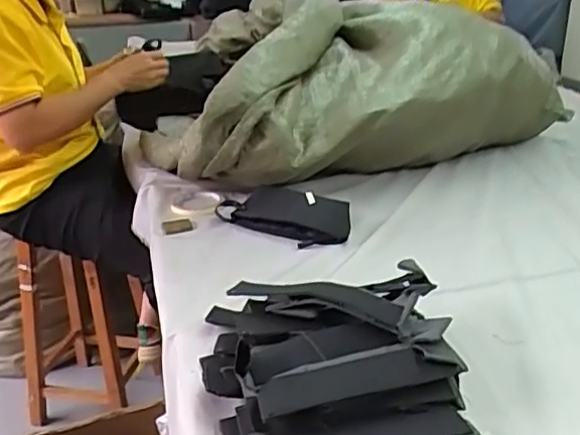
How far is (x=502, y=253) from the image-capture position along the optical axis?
97.8 cm

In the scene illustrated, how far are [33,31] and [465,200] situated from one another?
0.904m

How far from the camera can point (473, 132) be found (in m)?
1.263

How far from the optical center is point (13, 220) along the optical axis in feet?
4.165

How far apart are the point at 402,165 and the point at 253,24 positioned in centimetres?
75.8

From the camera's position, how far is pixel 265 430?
0.514 metres

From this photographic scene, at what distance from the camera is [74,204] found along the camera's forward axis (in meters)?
1.295

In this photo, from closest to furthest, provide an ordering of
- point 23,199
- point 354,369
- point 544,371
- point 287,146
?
1. point 354,369
2. point 544,371
3. point 287,146
4. point 23,199

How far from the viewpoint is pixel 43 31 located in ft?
4.133

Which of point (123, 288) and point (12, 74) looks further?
point (123, 288)

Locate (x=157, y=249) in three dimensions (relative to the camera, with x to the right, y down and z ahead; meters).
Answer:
(-0.205, 0.049, 0.942)

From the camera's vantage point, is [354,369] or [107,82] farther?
[107,82]

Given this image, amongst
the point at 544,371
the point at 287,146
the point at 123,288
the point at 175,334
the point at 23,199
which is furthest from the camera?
the point at 123,288

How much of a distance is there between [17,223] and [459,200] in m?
0.893

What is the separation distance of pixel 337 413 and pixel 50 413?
1.273m

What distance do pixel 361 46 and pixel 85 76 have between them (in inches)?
25.12

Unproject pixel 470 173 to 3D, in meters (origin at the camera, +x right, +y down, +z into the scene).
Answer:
(0.357, -0.087, 1.206)

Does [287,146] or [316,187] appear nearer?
[287,146]

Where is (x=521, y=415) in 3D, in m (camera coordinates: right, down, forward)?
(0.213, 0.183, 0.564)

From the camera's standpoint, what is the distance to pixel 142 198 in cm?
115.2

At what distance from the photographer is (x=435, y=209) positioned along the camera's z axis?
1.034 meters

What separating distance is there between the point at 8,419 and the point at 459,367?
1.448 m

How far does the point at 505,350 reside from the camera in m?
0.646
